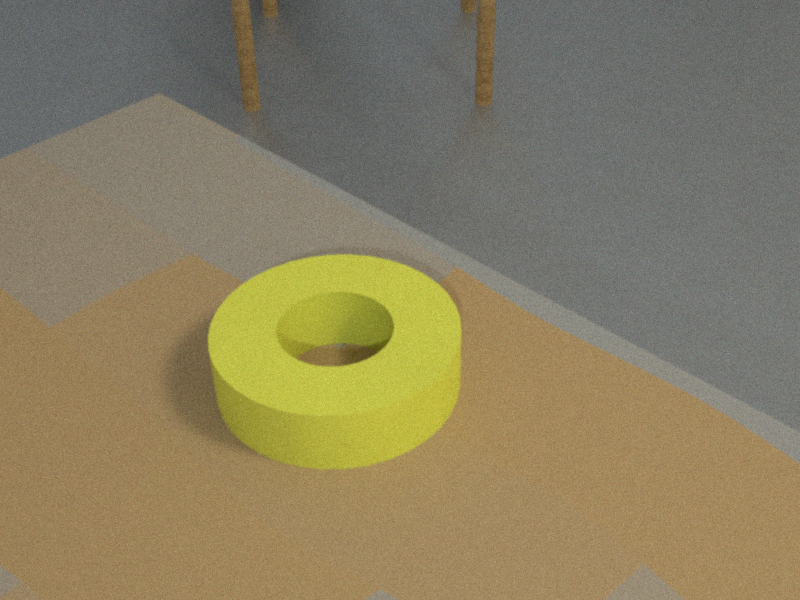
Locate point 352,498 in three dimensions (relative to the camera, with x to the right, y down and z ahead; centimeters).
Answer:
(-1.2, 4.9, 26.5)

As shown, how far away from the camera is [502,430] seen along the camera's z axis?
0.929 feet

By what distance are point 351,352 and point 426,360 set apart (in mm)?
39

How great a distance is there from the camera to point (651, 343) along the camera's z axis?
125.7cm

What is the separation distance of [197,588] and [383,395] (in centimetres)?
6.4

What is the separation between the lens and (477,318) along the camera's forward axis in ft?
1.05

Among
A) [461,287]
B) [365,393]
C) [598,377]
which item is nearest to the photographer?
[365,393]

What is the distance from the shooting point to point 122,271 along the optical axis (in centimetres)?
34.3

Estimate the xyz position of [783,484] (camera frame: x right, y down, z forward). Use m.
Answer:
(0.096, 0.046, 0.266)

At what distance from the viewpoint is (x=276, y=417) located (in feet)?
0.87

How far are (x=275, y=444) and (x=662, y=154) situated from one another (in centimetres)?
142.0

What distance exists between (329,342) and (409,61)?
63.74 inches

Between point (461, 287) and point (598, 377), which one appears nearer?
point (598, 377)

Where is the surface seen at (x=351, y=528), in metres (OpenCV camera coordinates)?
(-0.012, 0.055, 0.258)

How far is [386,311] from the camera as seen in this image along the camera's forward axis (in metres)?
0.29

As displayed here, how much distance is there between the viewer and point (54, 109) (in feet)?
5.75

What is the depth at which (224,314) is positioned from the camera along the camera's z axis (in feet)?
0.96

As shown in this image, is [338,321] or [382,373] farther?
[338,321]

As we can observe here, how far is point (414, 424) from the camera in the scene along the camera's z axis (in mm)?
274

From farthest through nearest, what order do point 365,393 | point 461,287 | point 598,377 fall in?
point 461,287, point 598,377, point 365,393

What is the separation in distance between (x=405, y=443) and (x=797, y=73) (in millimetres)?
1725

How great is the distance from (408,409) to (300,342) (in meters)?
0.05
